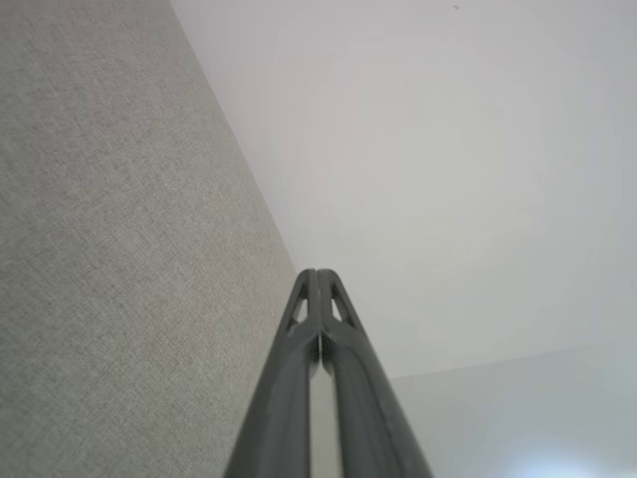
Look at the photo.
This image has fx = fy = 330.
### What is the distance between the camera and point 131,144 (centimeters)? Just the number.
22.2

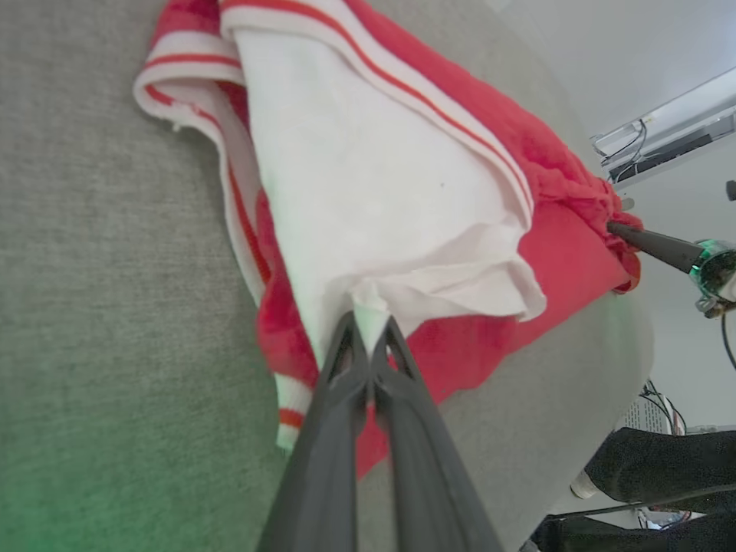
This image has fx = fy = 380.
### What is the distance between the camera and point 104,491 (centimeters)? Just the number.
8.4

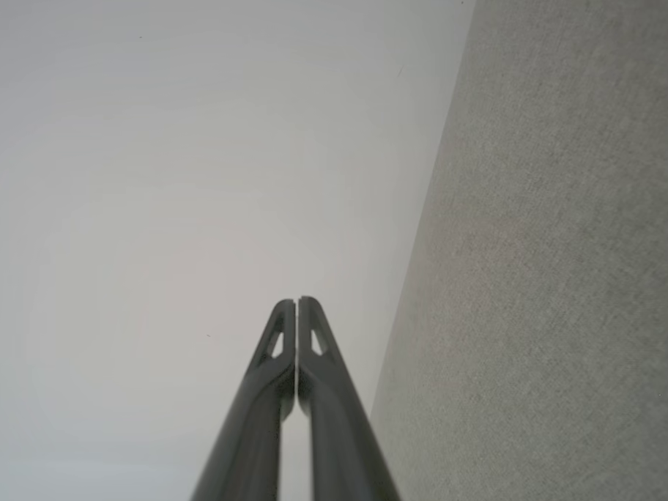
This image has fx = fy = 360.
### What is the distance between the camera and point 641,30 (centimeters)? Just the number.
15.5

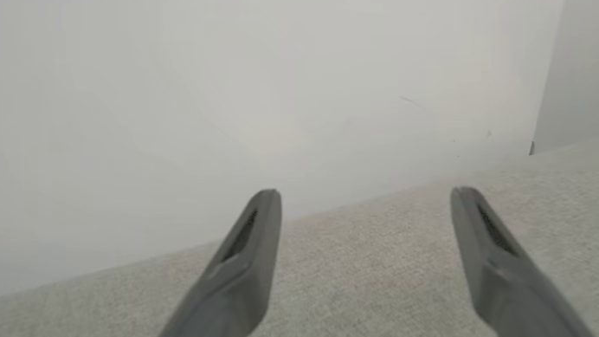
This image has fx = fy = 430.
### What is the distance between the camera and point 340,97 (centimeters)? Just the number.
43.1

